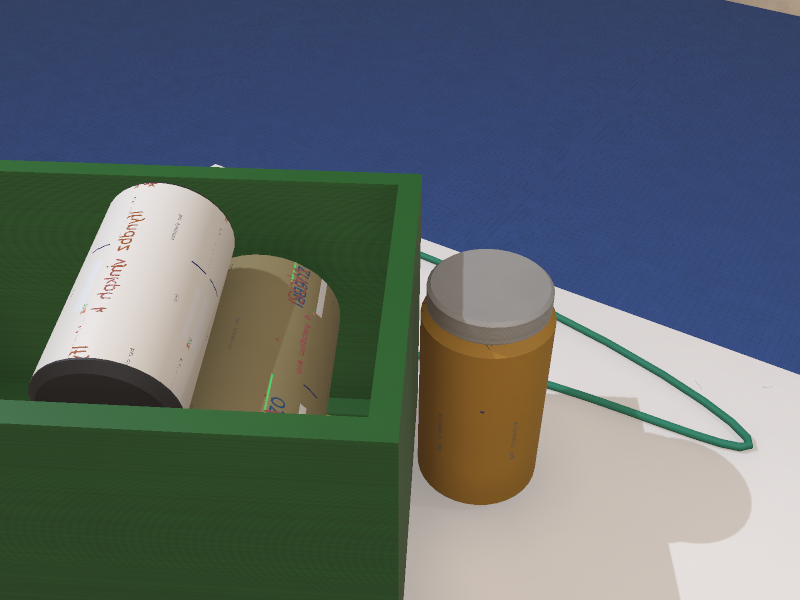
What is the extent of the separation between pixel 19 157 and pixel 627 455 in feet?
7.399

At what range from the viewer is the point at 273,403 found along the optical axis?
0.402m

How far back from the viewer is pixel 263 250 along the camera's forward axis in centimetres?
50.1

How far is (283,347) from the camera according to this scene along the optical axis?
428mm

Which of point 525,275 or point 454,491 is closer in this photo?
point 525,275

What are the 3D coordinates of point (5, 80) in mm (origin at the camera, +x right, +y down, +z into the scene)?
(-1286, -716, 2779)

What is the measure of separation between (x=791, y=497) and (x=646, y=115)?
7.349 feet

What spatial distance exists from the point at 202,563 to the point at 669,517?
27.5 centimetres

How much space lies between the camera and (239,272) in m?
0.460

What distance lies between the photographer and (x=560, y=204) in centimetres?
218.8

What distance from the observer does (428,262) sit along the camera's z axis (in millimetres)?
700

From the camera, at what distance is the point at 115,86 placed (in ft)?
9.000

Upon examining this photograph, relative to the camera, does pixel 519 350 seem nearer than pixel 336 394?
Yes

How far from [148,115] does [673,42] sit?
182.9cm

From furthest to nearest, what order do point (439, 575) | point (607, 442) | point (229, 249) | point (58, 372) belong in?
point (607, 442), point (439, 575), point (229, 249), point (58, 372)

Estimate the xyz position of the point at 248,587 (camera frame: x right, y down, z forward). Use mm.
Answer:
(-69, 130, 387)

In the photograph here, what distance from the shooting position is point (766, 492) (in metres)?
0.515

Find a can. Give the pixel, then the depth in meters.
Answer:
[140, 303], 0.366 meters
